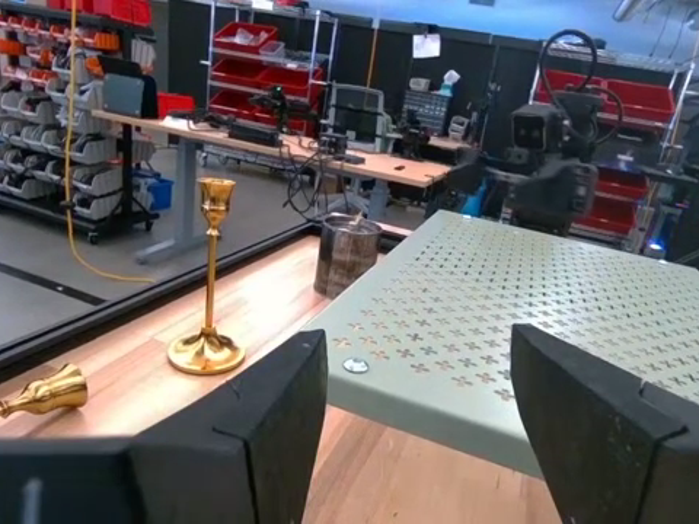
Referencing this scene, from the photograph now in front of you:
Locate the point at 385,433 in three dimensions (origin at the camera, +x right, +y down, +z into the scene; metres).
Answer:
(0.029, 0.137, 0.373)

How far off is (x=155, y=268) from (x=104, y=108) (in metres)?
0.921

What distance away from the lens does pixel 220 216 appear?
0.402 meters

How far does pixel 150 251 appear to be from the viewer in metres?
2.910

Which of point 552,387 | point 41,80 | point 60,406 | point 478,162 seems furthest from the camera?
point 41,80

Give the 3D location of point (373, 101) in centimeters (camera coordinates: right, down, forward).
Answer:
(16.3, -105.3, 308.9)

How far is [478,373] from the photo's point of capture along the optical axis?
186mm

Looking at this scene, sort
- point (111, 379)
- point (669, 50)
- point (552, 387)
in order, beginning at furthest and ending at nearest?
point (669, 50), point (111, 379), point (552, 387)

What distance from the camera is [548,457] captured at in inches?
3.34

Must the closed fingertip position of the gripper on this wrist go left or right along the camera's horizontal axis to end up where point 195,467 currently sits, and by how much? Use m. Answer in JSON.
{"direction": "left", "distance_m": 0.032}

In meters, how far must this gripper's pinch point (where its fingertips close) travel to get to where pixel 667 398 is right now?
0.052

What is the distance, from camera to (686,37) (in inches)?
133.93

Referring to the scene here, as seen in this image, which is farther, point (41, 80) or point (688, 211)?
point (688, 211)

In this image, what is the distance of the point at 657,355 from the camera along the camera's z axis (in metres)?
0.230

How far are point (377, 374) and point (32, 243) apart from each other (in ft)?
10.675

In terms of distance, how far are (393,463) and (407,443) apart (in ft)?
0.086

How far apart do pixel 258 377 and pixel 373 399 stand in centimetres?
9.4

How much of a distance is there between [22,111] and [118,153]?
56.6 centimetres

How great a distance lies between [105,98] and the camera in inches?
104.51

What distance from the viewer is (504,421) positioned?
159 millimetres

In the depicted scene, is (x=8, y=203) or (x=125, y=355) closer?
(x=125, y=355)

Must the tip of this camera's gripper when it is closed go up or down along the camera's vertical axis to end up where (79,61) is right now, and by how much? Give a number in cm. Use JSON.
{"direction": "up", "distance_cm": 110.4}

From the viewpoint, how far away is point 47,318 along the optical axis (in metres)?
2.132

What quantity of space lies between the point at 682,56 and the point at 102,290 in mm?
4296

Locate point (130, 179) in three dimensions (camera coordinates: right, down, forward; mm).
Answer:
(-1421, -536, 3163)

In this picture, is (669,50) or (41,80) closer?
(41,80)

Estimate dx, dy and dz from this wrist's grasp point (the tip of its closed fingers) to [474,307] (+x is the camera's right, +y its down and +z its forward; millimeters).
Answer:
(50, 5, 142)
